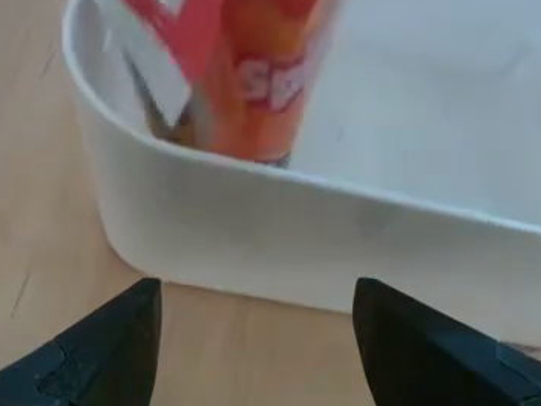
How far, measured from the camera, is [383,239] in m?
0.113

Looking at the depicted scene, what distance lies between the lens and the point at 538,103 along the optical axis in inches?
9.20

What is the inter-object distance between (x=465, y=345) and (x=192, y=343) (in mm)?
90

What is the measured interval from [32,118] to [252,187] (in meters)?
0.106

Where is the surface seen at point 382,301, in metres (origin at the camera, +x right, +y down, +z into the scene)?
(0.020, 0.018, 0.095)

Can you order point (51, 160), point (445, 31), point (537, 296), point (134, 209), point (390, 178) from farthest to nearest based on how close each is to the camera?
point (445, 31) → point (390, 178) → point (51, 160) → point (537, 296) → point (134, 209)

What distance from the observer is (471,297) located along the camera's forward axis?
0.447 feet

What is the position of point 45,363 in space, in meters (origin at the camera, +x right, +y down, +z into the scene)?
(-0.030, 0.022, 0.063)

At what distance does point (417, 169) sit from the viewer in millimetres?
205

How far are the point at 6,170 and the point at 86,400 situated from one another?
117 millimetres

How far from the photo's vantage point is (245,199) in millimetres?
102

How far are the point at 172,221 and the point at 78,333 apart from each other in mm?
42

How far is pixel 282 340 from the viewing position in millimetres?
158

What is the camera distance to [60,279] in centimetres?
14.3

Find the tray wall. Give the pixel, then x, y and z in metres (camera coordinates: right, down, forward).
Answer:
(330, 236), at (0.013, 0.008, 0.113)

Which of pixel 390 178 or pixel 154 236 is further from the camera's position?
pixel 390 178

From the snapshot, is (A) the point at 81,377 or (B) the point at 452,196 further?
(B) the point at 452,196

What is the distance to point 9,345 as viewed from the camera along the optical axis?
130 millimetres
